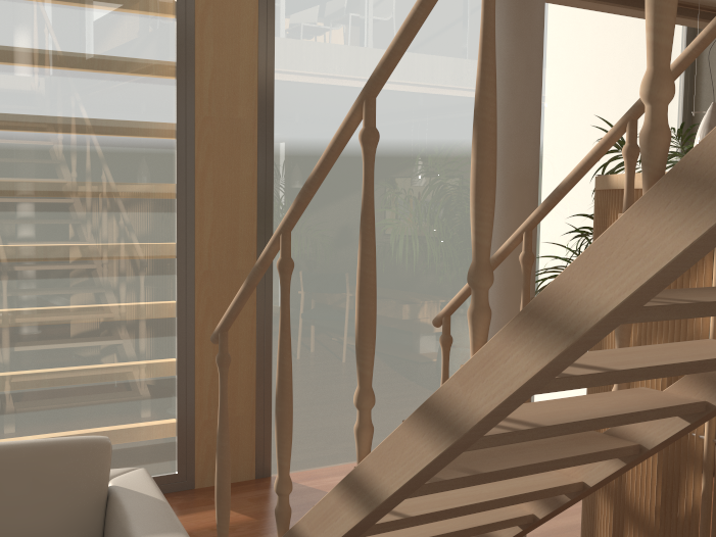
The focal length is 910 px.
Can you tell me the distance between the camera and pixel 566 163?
6111 mm

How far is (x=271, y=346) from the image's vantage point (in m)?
4.97

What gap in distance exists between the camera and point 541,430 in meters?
2.15

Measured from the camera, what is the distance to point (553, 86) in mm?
5994

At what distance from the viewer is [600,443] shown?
8.74ft

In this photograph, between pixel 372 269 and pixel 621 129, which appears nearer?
pixel 372 269

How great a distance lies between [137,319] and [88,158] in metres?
0.83

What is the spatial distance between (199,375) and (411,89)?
6.83 feet

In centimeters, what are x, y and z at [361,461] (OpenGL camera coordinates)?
(1, -48, -222)

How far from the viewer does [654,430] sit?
2.63m

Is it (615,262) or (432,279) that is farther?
(432,279)

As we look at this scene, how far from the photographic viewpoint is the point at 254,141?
15.8 ft

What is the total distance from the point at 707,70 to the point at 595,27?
104 cm

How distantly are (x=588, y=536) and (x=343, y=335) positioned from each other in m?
2.21

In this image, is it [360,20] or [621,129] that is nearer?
[621,129]

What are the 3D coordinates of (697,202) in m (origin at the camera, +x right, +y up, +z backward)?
(0.52, 0.10, -1.41)

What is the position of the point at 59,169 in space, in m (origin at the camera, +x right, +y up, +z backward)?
(-1.42, 0.47, -4.28)

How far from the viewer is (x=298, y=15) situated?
4.94m

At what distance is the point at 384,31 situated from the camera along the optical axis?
525cm

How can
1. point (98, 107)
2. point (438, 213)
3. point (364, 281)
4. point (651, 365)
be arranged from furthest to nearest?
1. point (438, 213)
2. point (98, 107)
3. point (364, 281)
4. point (651, 365)

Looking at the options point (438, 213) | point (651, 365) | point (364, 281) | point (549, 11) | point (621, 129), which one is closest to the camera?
point (651, 365)

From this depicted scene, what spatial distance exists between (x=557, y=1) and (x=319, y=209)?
177cm

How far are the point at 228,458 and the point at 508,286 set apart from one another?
4.25ft
